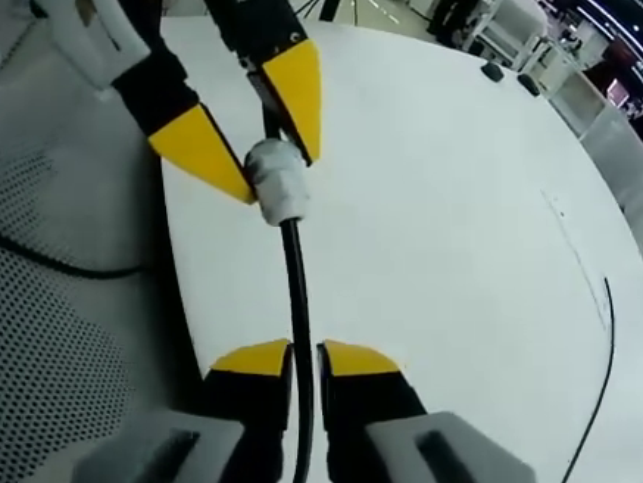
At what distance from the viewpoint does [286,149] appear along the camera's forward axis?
11.1 centimetres

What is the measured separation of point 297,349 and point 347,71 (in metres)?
0.425

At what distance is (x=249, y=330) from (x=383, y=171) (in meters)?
0.220

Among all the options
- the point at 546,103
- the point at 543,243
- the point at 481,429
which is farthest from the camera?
the point at 546,103

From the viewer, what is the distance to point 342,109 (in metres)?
0.364

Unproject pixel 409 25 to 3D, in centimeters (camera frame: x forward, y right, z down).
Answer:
(286.8, 106.4, -246.3)

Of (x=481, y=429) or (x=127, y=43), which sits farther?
(x=481, y=429)

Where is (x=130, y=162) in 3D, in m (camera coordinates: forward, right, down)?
(0.233, -0.170, -0.066)

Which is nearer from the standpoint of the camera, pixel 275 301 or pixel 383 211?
pixel 275 301

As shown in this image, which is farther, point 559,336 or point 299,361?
point 559,336

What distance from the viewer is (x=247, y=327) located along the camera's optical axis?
214 millimetres

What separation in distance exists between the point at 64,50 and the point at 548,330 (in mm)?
478

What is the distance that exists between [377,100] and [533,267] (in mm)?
318

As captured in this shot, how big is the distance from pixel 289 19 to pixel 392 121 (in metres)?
0.329

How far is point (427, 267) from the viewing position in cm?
29.1

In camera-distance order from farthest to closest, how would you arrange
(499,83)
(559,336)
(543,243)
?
(499,83)
(543,243)
(559,336)

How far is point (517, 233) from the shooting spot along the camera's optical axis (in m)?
0.369

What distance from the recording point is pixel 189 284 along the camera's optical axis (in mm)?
213

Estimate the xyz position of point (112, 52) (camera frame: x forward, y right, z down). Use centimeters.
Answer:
(6.5, -6.3, -5.5)

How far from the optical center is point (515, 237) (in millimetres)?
363

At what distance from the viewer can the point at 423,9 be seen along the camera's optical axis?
3199 millimetres

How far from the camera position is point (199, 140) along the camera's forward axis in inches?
3.68

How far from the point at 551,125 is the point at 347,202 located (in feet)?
2.653
